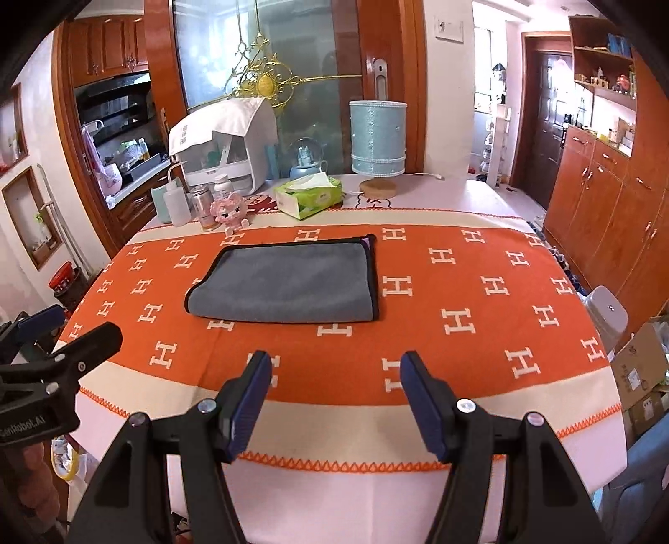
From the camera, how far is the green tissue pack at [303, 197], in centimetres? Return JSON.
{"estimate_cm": 52.6}
